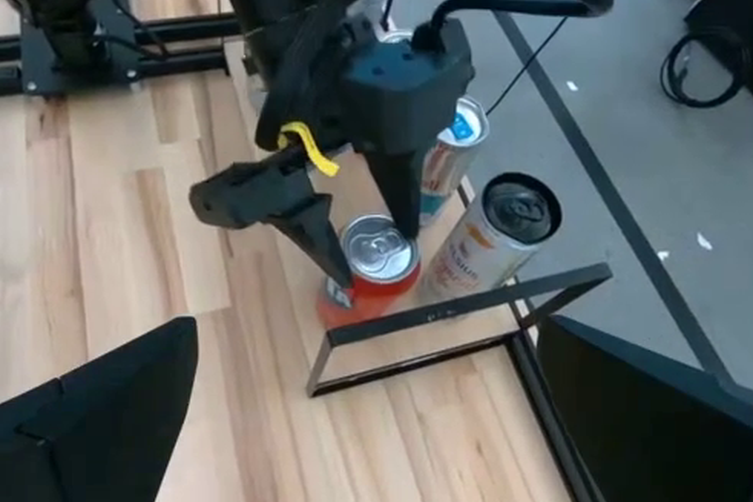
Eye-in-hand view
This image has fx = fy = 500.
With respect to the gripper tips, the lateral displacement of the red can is 1 in to the right.
